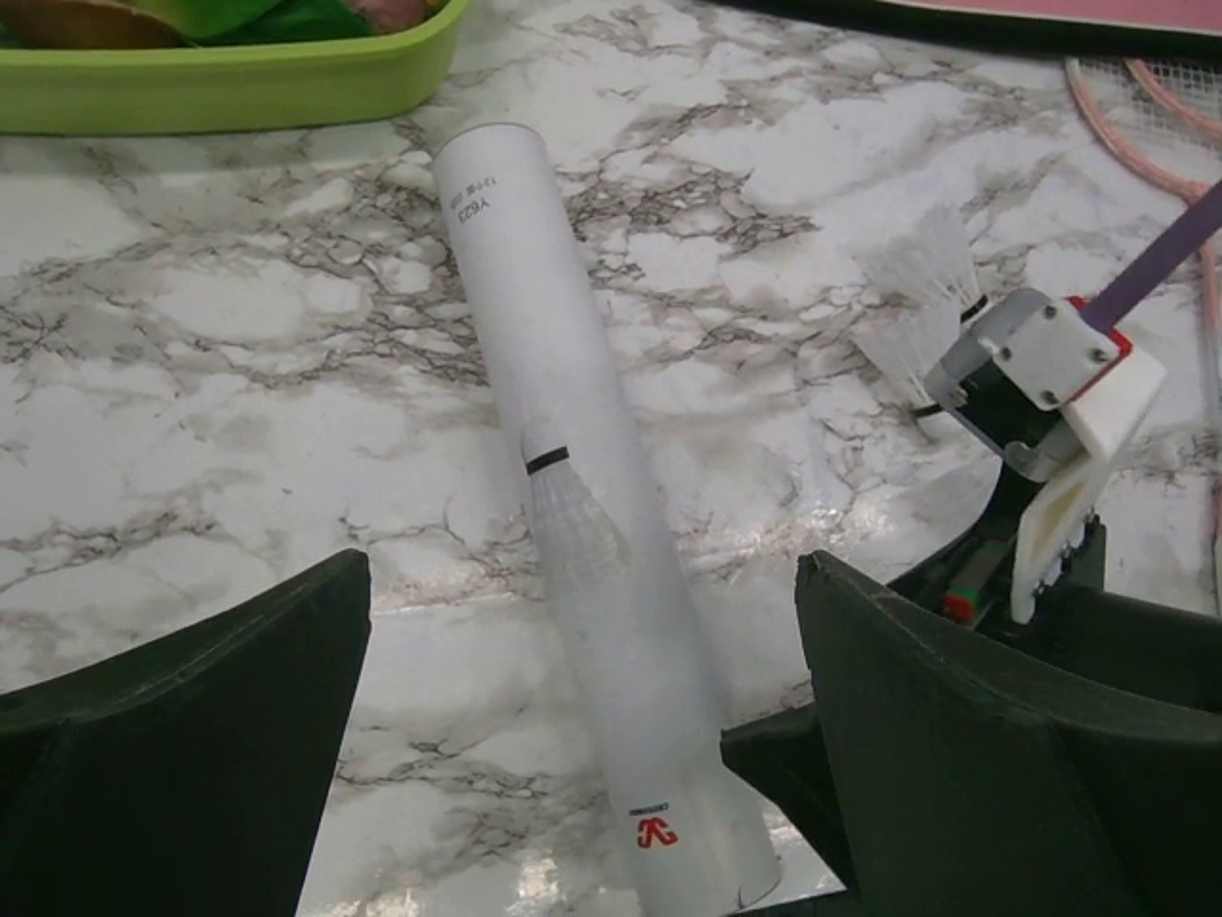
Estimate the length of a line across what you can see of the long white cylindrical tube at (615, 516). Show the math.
Actual size ≈ 6.1 cm
Opposite edges: (537, 542), (658, 502)
Size in the image = sqrt((658 - 537)^2 + (542 - 502)^2) = 127 px
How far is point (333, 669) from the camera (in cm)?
12.7
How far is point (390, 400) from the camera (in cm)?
41.2
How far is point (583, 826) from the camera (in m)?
0.368
